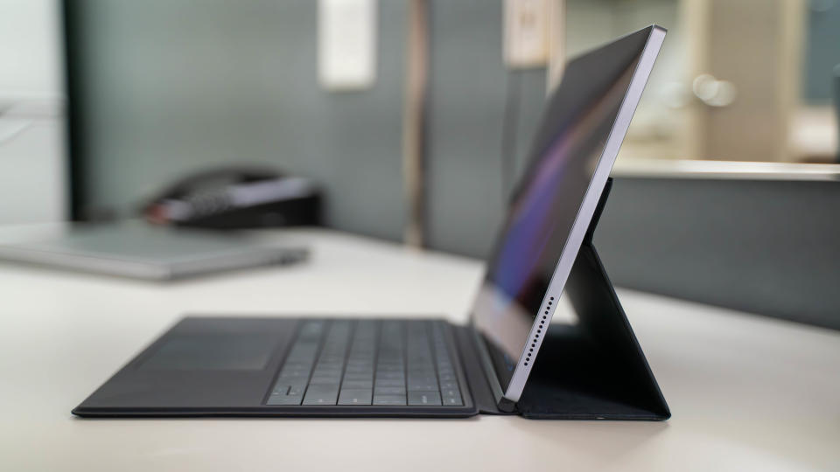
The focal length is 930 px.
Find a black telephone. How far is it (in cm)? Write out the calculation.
Pixel: (237, 200)
Opposite edges: (143, 205), (319, 198)
Apparent size = sqrt((319 - 143)**2 + (205 - 198)**2) = 176 px
Real size ~ 20.3 cm
Depth = focal length * real size / apparent size = 930 * 20.3 / 176 = 107.3 cm
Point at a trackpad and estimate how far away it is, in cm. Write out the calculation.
Pixel: (213, 352)
Opposite edges: (141, 364), (274, 347)
Apparent size = sqrt((274 - 141)**2 + (364 - 347)**2) = 134 px
Real size ~ 7.3 cm
Depth = focal length * real size / apparent size = 930 * 7.3 / 134 = 50.7 cm
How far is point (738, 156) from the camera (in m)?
0.628
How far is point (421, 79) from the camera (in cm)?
93.9
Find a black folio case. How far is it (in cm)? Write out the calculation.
Pixel: (549, 389)
Opposite edges: (73, 411), (641, 354)
Apparent size = sqrt((641 - 73)**2 + (411 - 354)**2) = 571 px
Real size ~ 28.2 cm
Depth = focal length * real size / apparent size = 930 * 28.2 / 571 = 45.9 cm
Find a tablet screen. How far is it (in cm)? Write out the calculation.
Pixel: (551, 196)
Opposite edges: (499, 379), (627, 36)
Apparent size = sqrt((627 - 499)**2 + (379 - 36)**2) = 366 px
Real size ~ 19.3 cm
Depth = focal length * real size / apparent size = 930 * 19.3 / 366 = 49.0 cm
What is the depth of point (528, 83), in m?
0.793
